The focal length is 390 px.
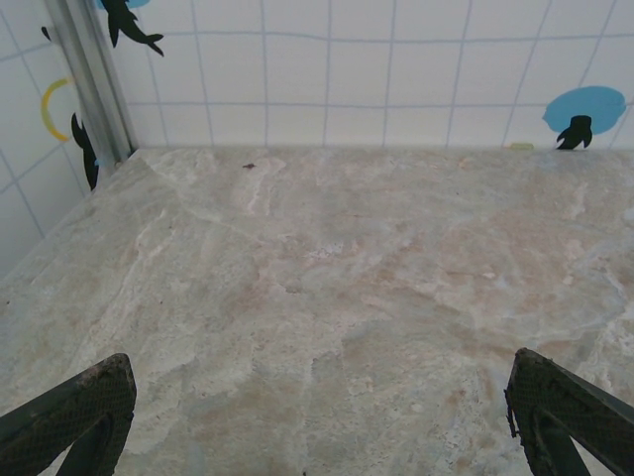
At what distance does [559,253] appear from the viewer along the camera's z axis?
0.297 m

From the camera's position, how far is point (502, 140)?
482 mm

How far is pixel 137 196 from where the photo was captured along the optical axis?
378 mm

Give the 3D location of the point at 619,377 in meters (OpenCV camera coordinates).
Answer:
(0.168, 0.076, 0.213)

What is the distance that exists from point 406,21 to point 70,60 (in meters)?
0.365

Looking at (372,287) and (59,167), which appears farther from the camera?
(59,167)

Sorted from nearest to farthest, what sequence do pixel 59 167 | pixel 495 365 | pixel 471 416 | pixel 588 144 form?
pixel 471 416 → pixel 495 365 → pixel 59 167 → pixel 588 144

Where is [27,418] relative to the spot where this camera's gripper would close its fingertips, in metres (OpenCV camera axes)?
(-0.049, -0.003, -0.032)

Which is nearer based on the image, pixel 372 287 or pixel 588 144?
pixel 372 287

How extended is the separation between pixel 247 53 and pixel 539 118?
35.5 centimetres

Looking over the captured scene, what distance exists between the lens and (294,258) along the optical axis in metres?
0.300

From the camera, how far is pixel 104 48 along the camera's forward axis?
43.5cm

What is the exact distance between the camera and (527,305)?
10.07 inches

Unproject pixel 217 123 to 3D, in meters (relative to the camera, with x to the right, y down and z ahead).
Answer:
(-0.124, -0.147, 0.490)

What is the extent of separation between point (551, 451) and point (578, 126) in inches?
19.87

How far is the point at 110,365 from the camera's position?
86mm

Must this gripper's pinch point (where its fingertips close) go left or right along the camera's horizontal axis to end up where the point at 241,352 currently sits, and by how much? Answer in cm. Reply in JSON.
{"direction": "left", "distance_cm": 4.6}

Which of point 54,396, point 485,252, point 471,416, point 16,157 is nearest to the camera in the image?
point 54,396

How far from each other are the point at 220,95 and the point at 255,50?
0.070 m

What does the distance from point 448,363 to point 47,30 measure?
1.580 feet

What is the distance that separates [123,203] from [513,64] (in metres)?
0.440

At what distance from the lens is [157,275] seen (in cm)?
28.8

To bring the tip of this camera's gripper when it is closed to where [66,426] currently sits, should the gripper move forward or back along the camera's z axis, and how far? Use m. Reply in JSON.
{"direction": "back", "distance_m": 0.025}

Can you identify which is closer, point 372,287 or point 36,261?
point 372,287

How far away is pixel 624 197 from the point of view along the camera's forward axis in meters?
0.356

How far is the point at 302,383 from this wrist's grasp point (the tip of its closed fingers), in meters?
0.129

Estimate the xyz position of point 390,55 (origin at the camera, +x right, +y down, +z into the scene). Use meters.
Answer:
(0.084, -0.206, 0.431)
